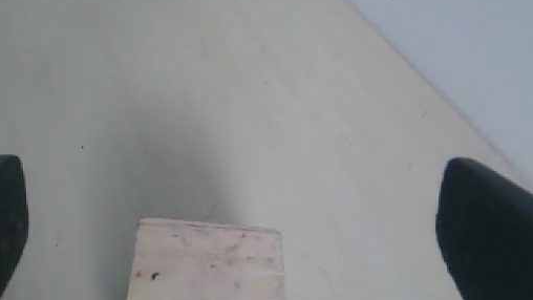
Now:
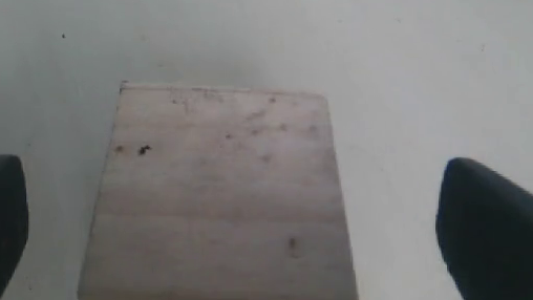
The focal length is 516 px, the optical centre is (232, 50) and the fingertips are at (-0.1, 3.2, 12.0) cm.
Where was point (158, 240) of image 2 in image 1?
out of view
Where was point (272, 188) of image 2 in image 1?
out of view
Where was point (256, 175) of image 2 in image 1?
[230, 298]
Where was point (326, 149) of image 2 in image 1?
[279, 277]
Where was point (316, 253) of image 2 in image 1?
out of view
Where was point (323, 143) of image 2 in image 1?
[277, 272]
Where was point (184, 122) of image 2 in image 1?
[182, 253]
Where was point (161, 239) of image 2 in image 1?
out of view
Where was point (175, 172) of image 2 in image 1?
[176, 294]
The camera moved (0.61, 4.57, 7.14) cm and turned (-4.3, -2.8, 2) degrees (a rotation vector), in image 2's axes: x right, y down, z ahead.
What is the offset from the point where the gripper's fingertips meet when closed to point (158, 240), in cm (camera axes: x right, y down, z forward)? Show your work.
In image 1: out of view, so can't triangulate
Estimated depth ≈ 12.3 cm
Right of the camera = (x − centre x) × depth / focal length = (158 − 232) × 12.3 / 516 = -1.8 cm
Down from the camera = (y − centre y) × depth / focal length = (240 − 50) × 12.3 / 516 = 4.5 cm
From the fingertips = (right, down, depth) − fingertips = (-1.8, 4.5, 12.3) − (-0.1, 3.2, 12.0) = (-1.7, 1.3, 0.3) cm
Is that point where the fingertips would close? maybe
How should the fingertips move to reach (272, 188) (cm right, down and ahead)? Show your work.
In image 1: out of view, so can't triangulate
Estimated depth ≈ 13.1 cm
Right of the camera = (x − centre x) × depth / focal length = (272 − 232) × 13.1 / 516 = 1.0 cm
Down from the camera = (y − centre y) × depth / focal length = (188 − 50) × 13.1 / 516 = 3.5 cm
From the fingertips = (right, down, depth) − fingertips = (1.0, 3.5, 13.1) − (-0.1, 3.2, 12.0) = (1.1, 0.3, 1.1) cm
Is that point where the fingertips would close? maybe
